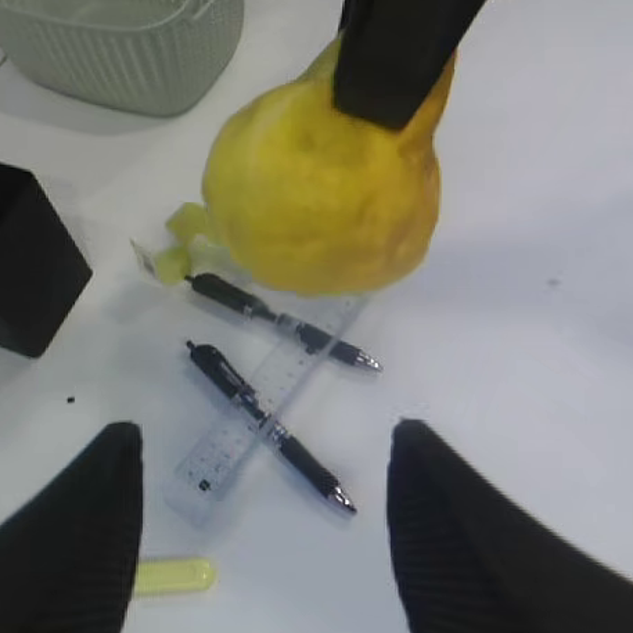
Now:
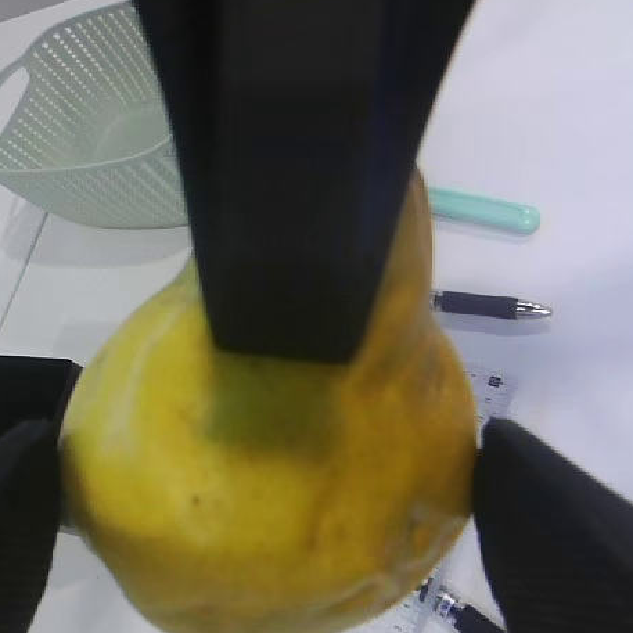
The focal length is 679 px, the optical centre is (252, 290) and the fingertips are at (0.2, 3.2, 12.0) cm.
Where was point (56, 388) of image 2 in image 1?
[15, 190]
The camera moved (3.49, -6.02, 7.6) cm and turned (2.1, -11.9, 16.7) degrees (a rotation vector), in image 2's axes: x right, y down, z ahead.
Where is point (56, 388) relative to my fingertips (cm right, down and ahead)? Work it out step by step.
In image 1: (15, 190)
Lens distortion: small
Corrected for the turn = (15, 190) rotated by (-2.1, 11.9, -16.7) degrees = (149, 268)
Parallax in y = 268 - 388 = -120 px
Pixels from centre = 268 - 290 = -22 px
Depth = (focal length * move down - pixels from centre * move ahead) / parallax = (679 * (-6.02) - (-22) * 7.6) / (-120) = (-4087.58 - (-167.2)) / (-120) = -3920.38 / (-120) = 32.7 cm
Right of the camera = (x - centre x) * depth / focal length = (56 - 252) * 32.7 / 679 = -9.4 cm
Down from the camera = (y - centre y) * depth / focal length = (388 - 290) * 32.7 / 679 = 4.7 cm
From the fingertips = (right, down, depth) - fingertips = (-9.4, 4.7, 32.7) - (0.2, 3.2, 12.0) = (-9.6, 1.5, 20.7) cm
Between the fingers? no
